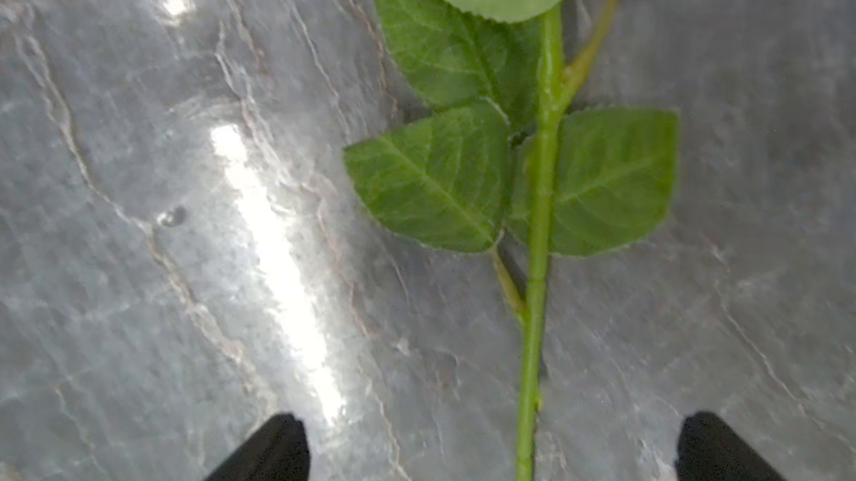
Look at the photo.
<question>You're looking through the wrist camera. How would you move to aim straight at the green stem at <549, 58>? [centimeters] A rough figure will do. Reply in plain English.</question>
<answer>About 1 cm right and 6 cm up.</answer>
<question>How far should you strafe to line up with the leaf at <618, 152>? [centimeters] A rough figure will do. Reply in plain English.</question>
<answer>About 3 cm right, I think.</answer>
<question>What's the z-distance of the green stem at <549, 58> from the camera? [centimeters] A rough figure will do. Reply in plain English.</question>
<answer>10 cm or so.</answer>
